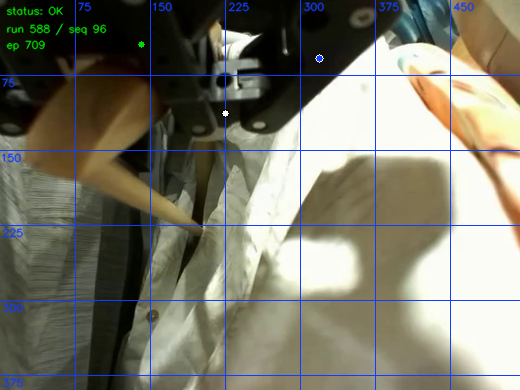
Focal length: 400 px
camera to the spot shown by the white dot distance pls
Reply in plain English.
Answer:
About 123 millimeters.
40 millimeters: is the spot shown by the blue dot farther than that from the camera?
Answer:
yep
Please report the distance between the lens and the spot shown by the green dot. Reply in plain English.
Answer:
79 millimeters or so.
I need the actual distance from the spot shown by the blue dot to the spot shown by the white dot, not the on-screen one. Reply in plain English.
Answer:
About 38 millimeters.
